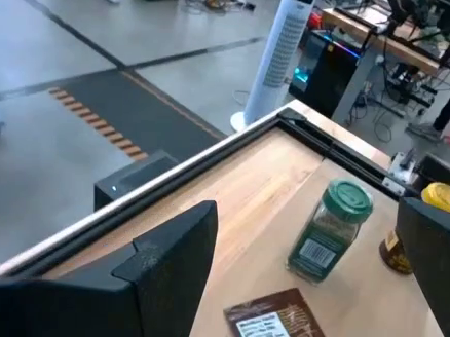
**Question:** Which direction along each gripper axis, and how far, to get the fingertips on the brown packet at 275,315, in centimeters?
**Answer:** left 0.9 cm, then down 17.9 cm, then forward 13.1 cm

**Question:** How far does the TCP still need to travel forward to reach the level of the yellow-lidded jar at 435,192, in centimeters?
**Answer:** 21.5 cm

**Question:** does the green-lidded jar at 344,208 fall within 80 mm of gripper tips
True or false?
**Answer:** false

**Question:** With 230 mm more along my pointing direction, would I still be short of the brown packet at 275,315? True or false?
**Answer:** false

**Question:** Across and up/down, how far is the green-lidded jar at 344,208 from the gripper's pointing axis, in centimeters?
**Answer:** right 4.8 cm, then down 8.1 cm

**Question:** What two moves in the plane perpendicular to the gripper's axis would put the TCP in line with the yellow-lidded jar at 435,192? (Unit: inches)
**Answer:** right 6.2 in, then down 3.9 in

